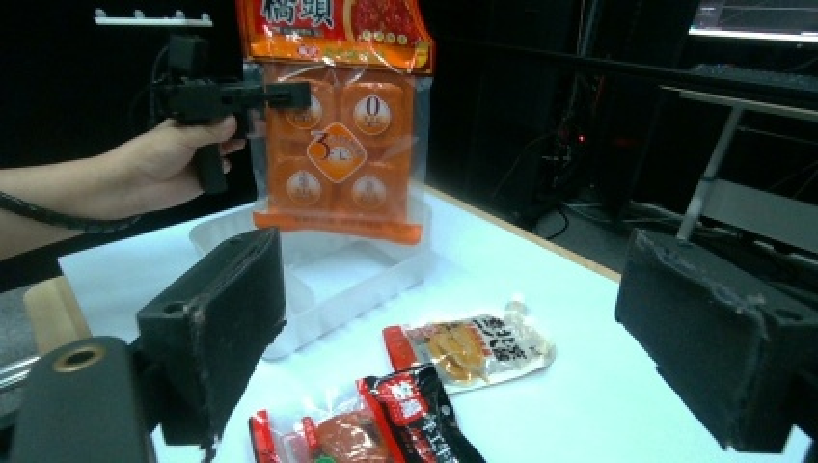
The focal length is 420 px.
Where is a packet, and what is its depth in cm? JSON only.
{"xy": [386, 423], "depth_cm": 32.5}
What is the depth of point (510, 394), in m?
0.37
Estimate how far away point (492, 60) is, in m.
1.53
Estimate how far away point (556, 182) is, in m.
2.01
